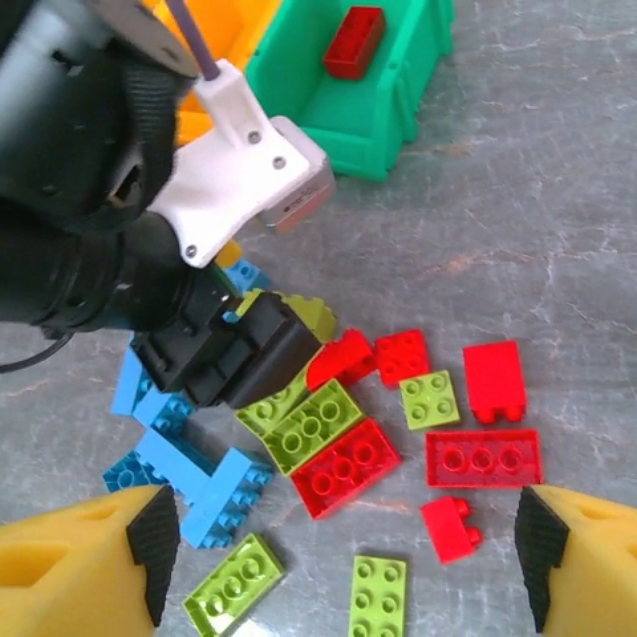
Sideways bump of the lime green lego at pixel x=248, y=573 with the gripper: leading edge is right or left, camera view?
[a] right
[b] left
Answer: b
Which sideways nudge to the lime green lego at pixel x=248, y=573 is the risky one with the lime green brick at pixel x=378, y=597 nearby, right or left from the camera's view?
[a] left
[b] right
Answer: b
